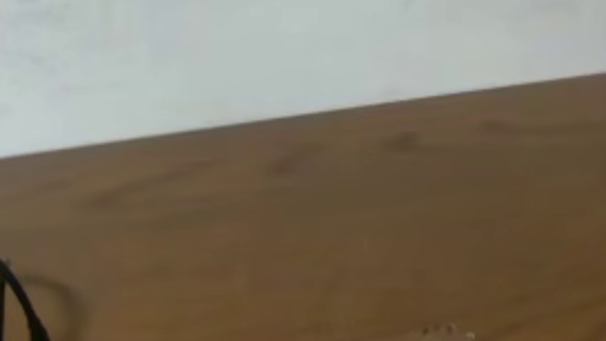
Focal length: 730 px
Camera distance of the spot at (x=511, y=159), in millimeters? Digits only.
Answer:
508
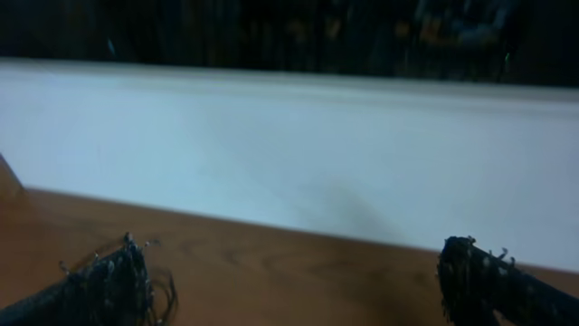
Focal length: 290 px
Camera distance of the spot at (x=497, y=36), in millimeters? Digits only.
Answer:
470
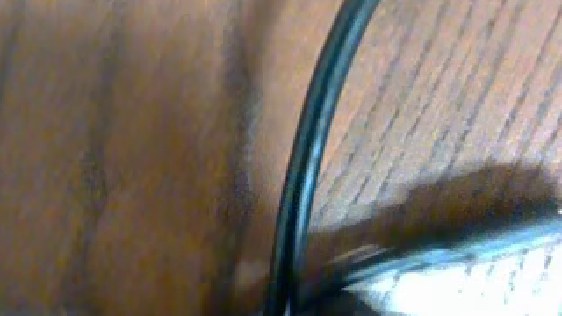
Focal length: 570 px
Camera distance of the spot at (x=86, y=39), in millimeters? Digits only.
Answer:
94
